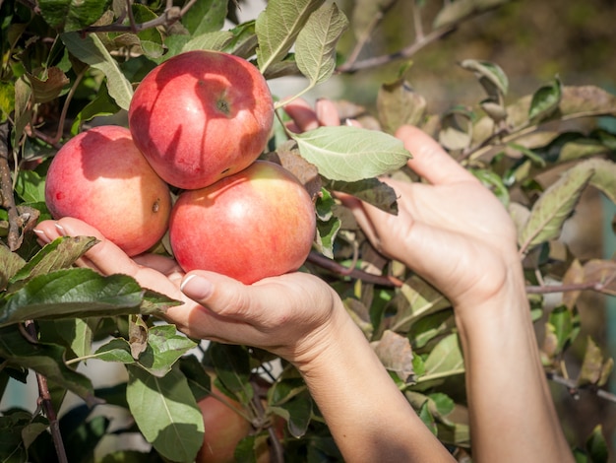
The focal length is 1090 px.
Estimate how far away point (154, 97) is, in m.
0.54
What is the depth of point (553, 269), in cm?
84.2
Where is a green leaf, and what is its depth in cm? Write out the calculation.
Position in the image: (351, 152)
Edge pixels: (298, 147), (409, 157)
Size in pixels = √((409 - 298)² + (157 - 147)²) = 111 px
Physical size ≈ 6.0 cm
Distance from the camera = focal length · physical size / size in pixels = 1090 · 6.0 / 111 = 58.9 cm
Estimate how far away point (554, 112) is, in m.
0.79
